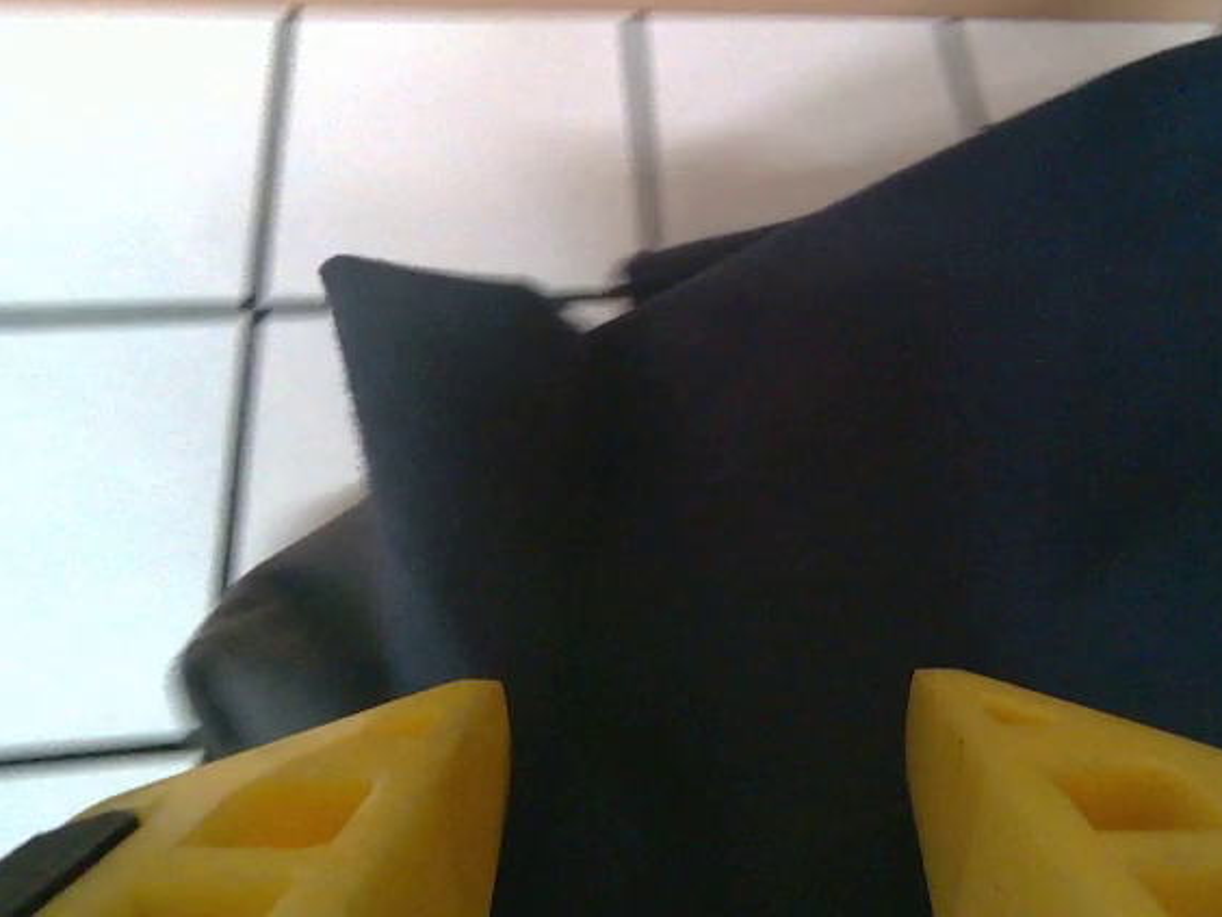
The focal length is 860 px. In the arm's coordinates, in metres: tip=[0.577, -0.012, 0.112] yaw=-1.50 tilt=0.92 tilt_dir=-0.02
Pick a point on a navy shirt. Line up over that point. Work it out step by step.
Navy shirt: at (971, 417)
Where the gripper would land: (672, 752)
Offset right in the image ≈ 0.055 m
Offset up in the image ≈ 0.056 m
Image right, in the arm's axes = (cos(yaw), sin(yaw)) = (cos(-1.50), sin(-1.50)) = (0.071, -0.997)
Image up, in the arm's axes = (-sin(yaw), cos(yaw)) = (0.997, 0.071)
Move = offset right · image right + offset up · image up = 0.055 · (0.071, -0.997) + 0.056 · (0.997, 0.071) = (0.060, -0.051) m
Goal = tip + move = (0.577, -0.012) + (0.060, -0.051) = (0.637, -0.063) m
Distance to move = √(0.060² + (-0.051)²) = 0.079 m
Lined up to begin with (within 0.02 m)? 0.079 ≥ 0.02, so no
